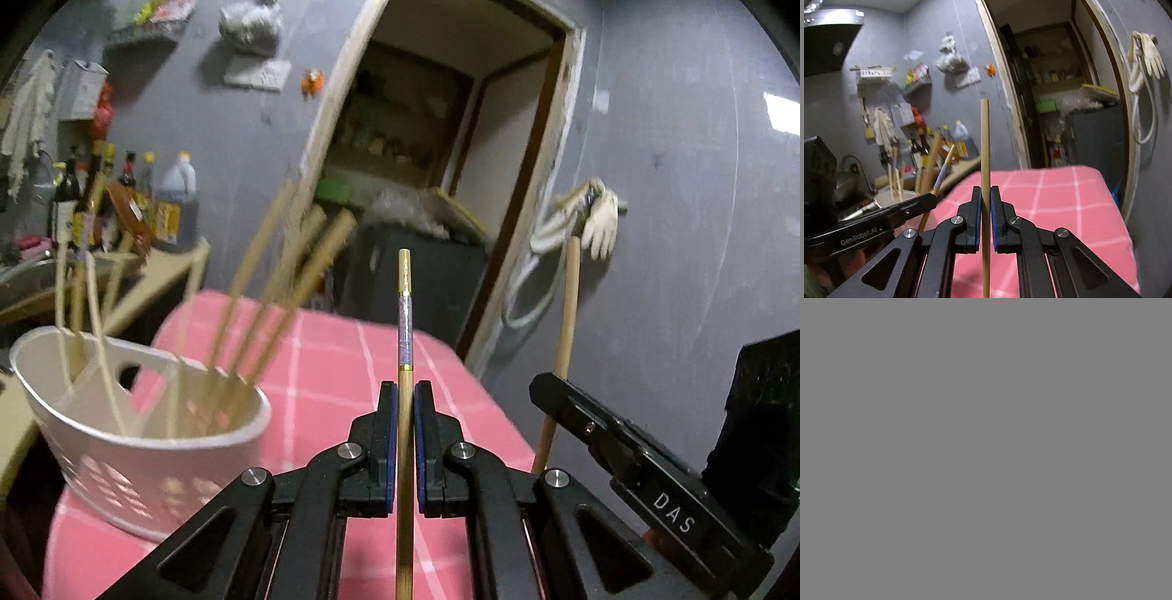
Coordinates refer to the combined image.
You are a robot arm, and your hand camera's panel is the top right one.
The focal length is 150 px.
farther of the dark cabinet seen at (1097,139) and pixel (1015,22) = pixel (1015,22)
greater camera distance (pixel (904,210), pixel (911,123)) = pixel (911,123)
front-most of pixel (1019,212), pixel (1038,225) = pixel (1038,225)
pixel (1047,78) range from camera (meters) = 1.800
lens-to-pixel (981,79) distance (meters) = 0.852
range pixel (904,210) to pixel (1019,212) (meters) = 0.276
